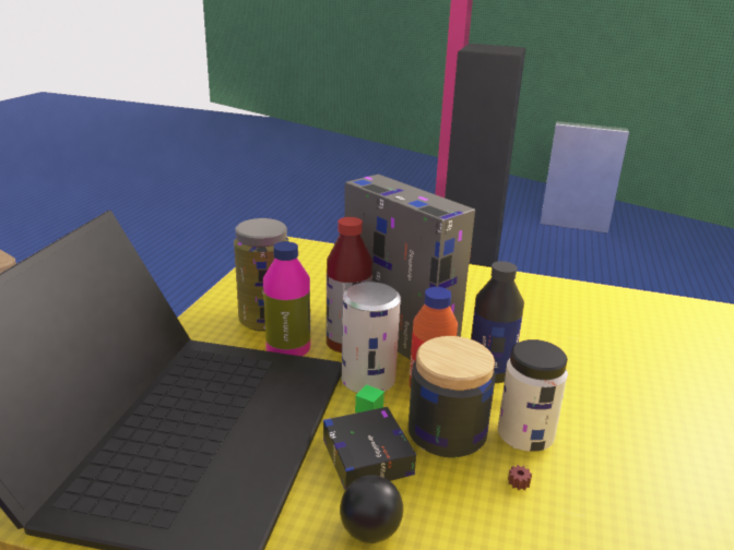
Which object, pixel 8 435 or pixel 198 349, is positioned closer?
pixel 8 435

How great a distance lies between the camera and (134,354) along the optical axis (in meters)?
0.745

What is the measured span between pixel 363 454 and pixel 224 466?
0.448 feet

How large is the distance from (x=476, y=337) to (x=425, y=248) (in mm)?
130

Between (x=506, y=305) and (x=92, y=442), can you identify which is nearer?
(x=92, y=442)

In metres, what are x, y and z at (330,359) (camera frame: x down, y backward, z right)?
(0.109, -0.829, -0.047)

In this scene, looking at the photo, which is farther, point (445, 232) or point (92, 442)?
point (445, 232)

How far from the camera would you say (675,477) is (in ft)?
2.141

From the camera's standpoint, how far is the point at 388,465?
0.629 metres

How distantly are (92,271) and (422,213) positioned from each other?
0.377m

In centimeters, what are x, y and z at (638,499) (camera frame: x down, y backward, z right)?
(22.2, -62.5, 26.9)

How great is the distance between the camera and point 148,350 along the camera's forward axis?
76.6 cm

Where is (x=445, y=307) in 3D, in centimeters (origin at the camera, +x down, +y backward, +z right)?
(3.6, -72.2, 8.9)

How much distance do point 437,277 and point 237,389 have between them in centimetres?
26.6

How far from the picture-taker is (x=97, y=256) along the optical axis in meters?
0.740

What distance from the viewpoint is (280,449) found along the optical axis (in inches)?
26.03

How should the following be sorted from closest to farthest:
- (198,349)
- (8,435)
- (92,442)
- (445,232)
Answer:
(8,435) < (92,442) < (445,232) < (198,349)

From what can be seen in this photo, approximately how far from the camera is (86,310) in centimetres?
70.2

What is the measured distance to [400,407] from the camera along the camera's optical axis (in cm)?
74.4

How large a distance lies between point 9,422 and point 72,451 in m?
0.071

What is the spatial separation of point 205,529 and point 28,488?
0.534ft

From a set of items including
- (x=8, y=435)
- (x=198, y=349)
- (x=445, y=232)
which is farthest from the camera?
(x=198, y=349)

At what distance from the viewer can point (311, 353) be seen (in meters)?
0.841
